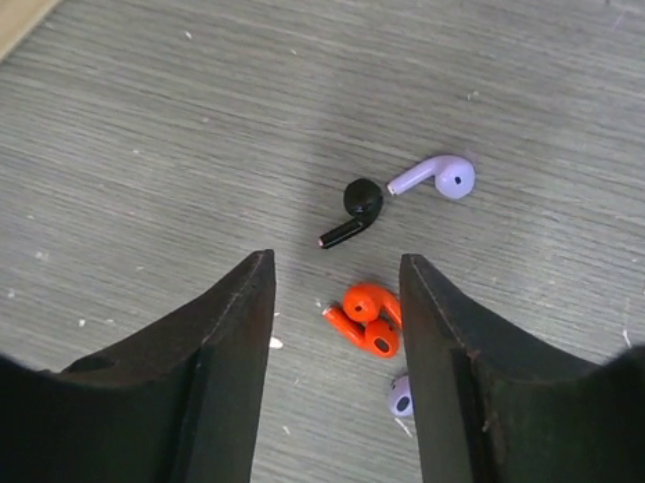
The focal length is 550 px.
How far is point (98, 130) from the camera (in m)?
0.227
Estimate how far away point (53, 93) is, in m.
0.229
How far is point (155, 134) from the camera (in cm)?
22.5
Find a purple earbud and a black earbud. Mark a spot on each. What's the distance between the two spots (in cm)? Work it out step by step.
Purple earbud: pixel (396, 402), depth: about 21.1 cm
Black earbud: pixel (361, 197), depth: about 21.0 cm
Gap in the image plane: about 8.1 cm
Depth gap = 21.1 - 21.0 = 0.1 cm
Distance = sqrt(gap in the image plane^2 + depth gap^2) = sqrt(8.1^2 + 0.1^2) = 8.1 cm
